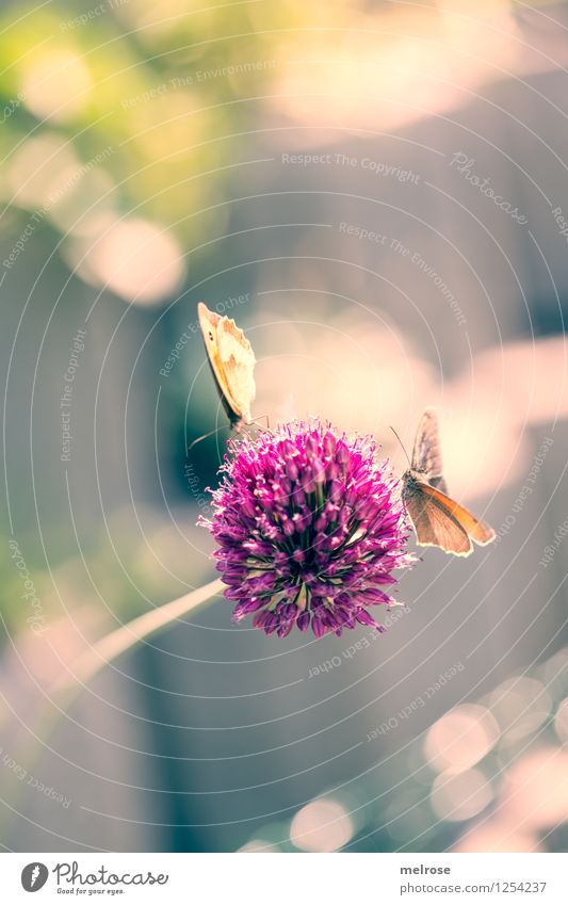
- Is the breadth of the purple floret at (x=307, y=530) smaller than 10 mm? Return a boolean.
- False
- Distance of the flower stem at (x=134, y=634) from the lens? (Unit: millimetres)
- 218 mm
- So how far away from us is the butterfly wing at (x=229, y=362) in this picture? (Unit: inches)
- 7.0 in
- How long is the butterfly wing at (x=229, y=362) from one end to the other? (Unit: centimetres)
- 2.2 cm
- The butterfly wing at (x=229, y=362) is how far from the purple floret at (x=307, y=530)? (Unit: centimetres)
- 3.6 cm
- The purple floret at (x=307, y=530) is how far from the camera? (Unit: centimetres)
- 15.7 cm
